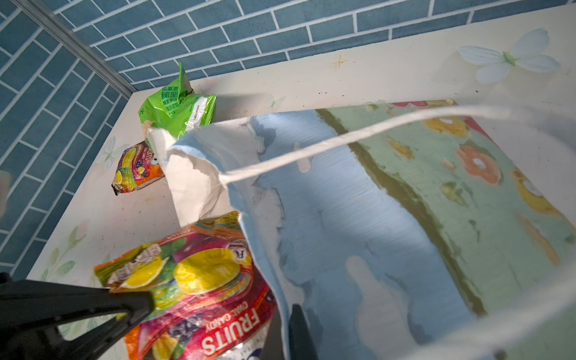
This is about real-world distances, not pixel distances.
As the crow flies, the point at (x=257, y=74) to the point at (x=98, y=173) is 19.0 in.
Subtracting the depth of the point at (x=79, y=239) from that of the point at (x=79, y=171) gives 5.4 in.
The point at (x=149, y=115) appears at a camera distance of 17.1 in.
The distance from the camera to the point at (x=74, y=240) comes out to 19.1 in.
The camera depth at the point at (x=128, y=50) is 23.7 in.
